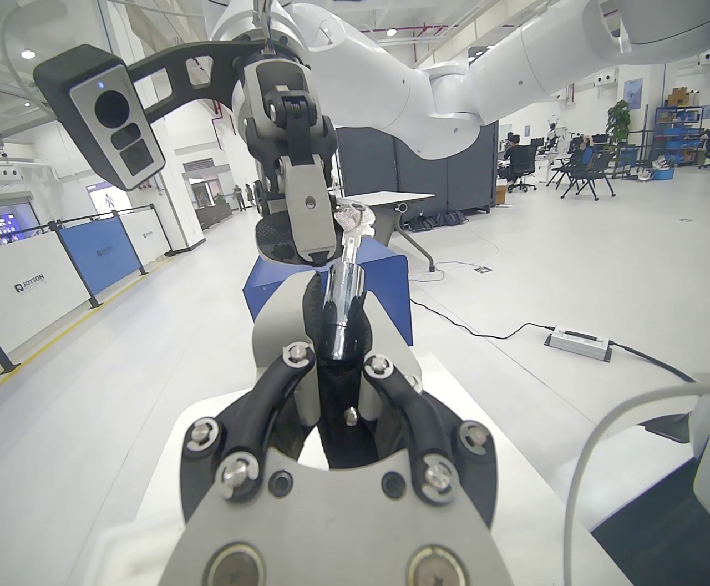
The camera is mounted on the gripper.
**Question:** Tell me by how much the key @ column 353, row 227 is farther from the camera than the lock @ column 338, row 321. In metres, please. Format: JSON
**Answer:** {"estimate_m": 0.03}

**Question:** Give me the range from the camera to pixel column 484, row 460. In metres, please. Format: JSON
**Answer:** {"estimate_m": 0.07}

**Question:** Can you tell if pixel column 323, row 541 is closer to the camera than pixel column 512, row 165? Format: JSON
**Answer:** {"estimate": true}

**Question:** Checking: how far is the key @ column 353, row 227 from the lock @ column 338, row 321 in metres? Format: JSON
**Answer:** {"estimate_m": 0.06}

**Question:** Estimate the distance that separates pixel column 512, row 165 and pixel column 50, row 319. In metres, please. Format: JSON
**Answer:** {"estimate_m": 8.36}

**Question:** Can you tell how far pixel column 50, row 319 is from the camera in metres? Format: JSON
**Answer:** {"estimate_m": 2.82}

